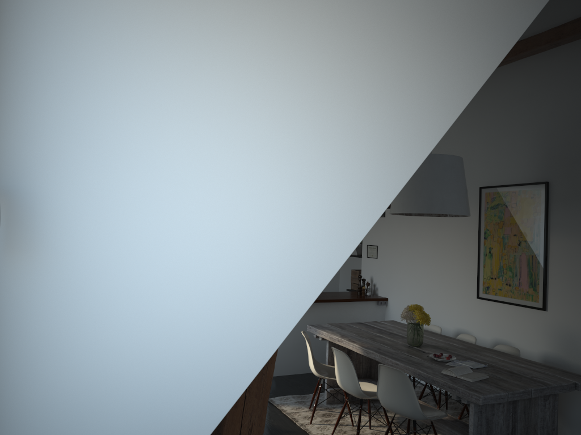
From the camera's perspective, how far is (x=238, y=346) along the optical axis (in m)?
1.15

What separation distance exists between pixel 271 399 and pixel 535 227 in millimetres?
3098

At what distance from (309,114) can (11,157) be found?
25.8 inches

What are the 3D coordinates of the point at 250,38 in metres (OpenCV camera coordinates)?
(-0.09, -0.42, 1.17)

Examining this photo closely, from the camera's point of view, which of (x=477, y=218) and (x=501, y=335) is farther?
(x=477, y=218)

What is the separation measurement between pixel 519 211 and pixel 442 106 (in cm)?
389

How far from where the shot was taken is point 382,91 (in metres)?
1.33

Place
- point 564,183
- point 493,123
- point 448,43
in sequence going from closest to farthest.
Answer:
point 448,43 < point 564,183 < point 493,123

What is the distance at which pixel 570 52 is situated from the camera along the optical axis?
14.7ft

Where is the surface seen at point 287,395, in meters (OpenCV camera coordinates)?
(-0.03, 1.91, 5.37)

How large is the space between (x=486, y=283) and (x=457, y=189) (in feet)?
4.83

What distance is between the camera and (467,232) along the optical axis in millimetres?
5495

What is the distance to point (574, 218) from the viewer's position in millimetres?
4378

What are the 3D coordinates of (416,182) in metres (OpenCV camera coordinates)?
(1.06, -0.30, 4.25)

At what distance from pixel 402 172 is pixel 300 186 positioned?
309 millimetres

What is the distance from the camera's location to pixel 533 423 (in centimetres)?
362

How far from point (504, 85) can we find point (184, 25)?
479 cm

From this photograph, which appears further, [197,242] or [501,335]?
[501,335]

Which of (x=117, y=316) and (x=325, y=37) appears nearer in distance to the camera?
(x=117, y=316)

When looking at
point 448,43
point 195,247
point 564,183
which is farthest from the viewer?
point 564,183

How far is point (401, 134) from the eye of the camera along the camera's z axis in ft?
4.44

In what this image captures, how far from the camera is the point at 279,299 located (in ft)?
3.93

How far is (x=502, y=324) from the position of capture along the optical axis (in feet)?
16.4
